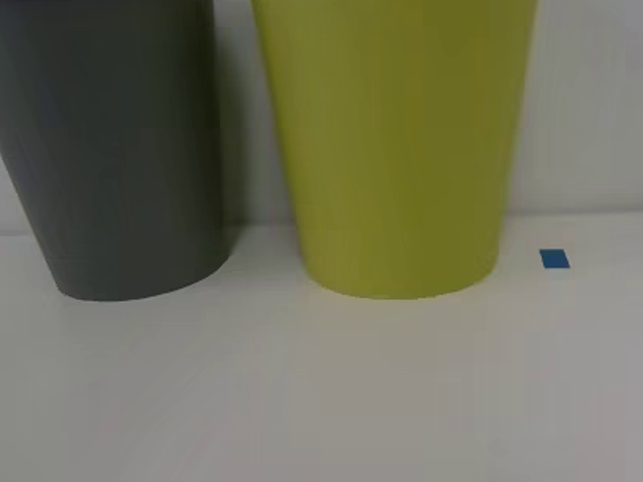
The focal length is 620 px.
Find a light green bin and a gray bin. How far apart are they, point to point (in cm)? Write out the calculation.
Light green bin: at (399, 110), depth ≈ 38.1 cm
Gray bin: at (114, 126), depth ≈ 42.1 cm
Difference across the image ≈ 18.7 cm
Depth difference = 42.1 − 38.1 = 4.0 cm
Distance = √(difference across the image² + depth difference²) = √(18.7² + 4.0²) = 19.1 cm
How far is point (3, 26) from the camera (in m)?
0.37
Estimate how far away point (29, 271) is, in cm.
57.7
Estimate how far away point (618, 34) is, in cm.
49.5
